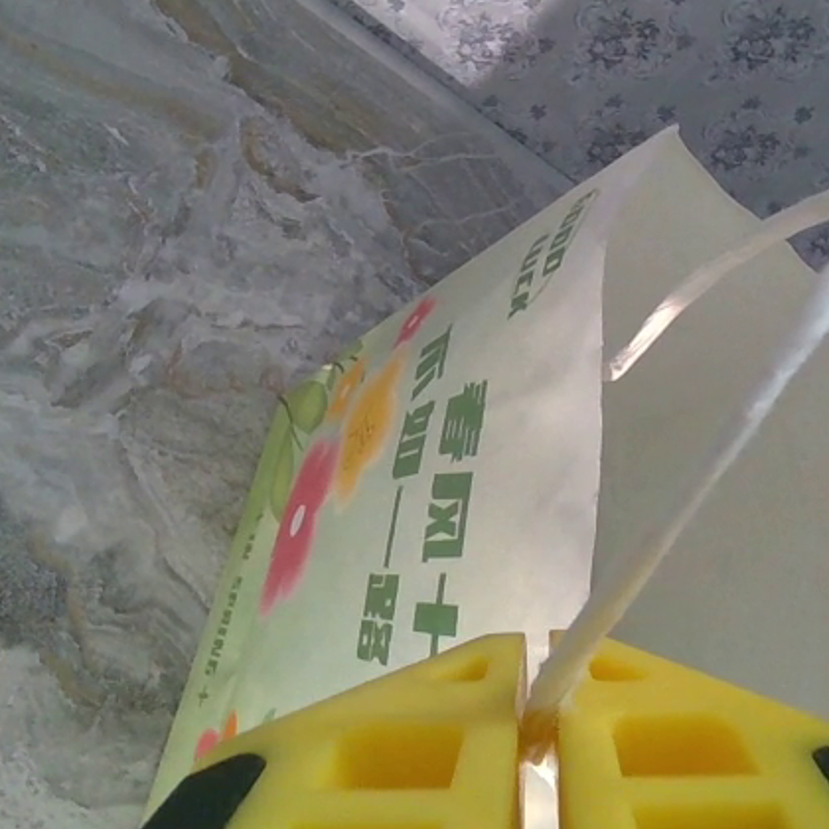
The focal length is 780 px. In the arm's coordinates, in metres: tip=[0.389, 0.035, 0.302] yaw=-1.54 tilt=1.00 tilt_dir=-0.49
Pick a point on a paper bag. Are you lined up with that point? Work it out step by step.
Paper bag: at (441, 496)
Going straight down, the gripper lands at: (99, 674)
Gap right in the picture ≈ 0.030 m
Gap up in the picture ≈ 0.039 m
Picture right, in the arm's axes = (cos(yaw), sin(yaw)) = (cos(-1.54), sin(-1.54)) = (0.031, -1.000)
Picture up, in the arm's axes = (-sin(yaw), cos(yaw)) = (1.000, 0.031)
Move = gap right × picture right + gap up × picture up = 0.030 × (0.031, -1.000) + 0.039 × (1.000, 0.031) = (0.040, -0.029) m
New position = tip + move = (0.389, 0.035) + (0.040, -0.029) = (0.429, 0.006) m
Distance to move = √(0.040² + (-0.029)²) = 0.049 m
Lined up (within 0.02 m)? 0.049 ≥ 0.02, so no
